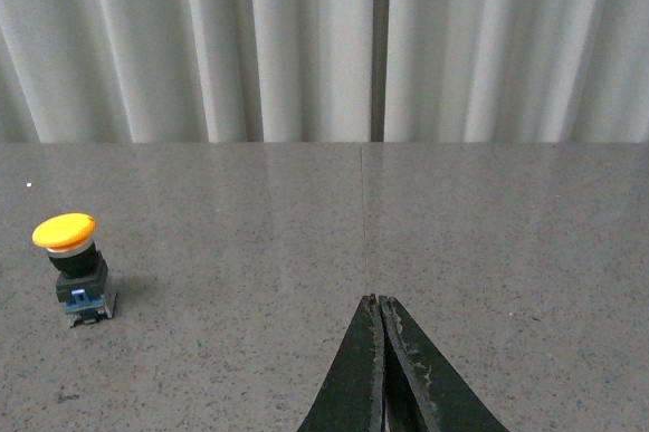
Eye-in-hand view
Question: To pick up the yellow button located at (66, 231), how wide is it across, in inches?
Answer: 1.5

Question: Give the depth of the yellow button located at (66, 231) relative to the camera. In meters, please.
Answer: 0.300

